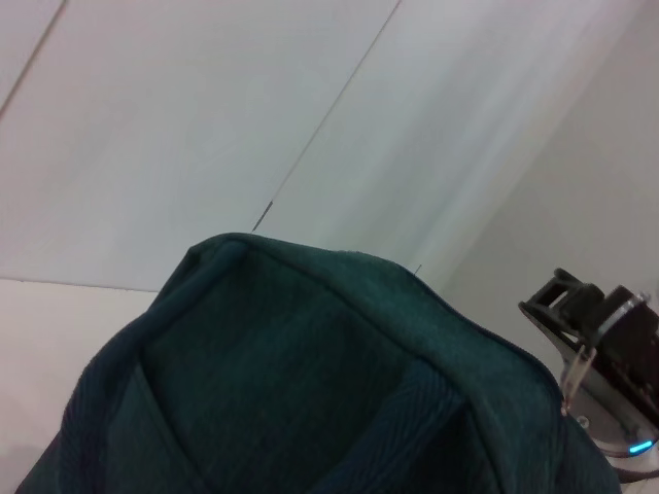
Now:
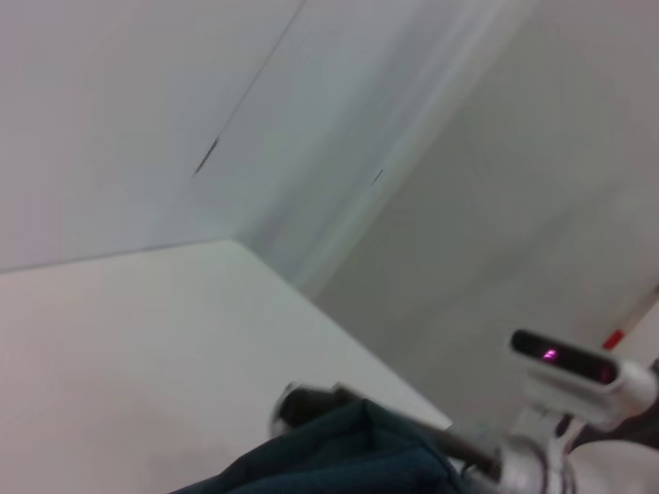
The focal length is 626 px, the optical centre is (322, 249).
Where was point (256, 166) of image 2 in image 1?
[307, 232]
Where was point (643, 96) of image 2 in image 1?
out of view
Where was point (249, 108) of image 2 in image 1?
[301, 174]
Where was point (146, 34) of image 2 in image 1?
[225, 95]
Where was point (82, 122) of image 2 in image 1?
[175, 161]
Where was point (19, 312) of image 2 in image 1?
[115, 314]
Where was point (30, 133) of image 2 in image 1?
[138, 163]
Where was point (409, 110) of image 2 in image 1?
[444, 205]
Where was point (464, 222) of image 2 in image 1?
[508, 322]
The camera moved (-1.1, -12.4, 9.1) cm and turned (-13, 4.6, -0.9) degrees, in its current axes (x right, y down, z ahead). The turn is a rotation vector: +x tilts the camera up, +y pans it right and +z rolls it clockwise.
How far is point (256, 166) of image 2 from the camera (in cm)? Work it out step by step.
Same point in image 1: (307, 232)
Lens distortion: small
Corrected for the turn = (307, 232) rotated by (13, -4.6, 0.9) degrees = (256, 85)
Disparity in y = 85 - 166 = -81 px
Pixels from centre = 85 - 249 = -164 px
Depth = (focal length × move down - pixels from centre × move ahead) / disparity = (626 × (-12.4) - (-164) × 9.1) / (-81) = (-7762.4 - (-1492.4)) / (-81) = -6270 / (-81) = 77.4 cm
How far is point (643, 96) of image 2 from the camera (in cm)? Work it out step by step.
Same point in image 1: out of view, so can't triangulate
Estimated depth ≈ 156.2 cm
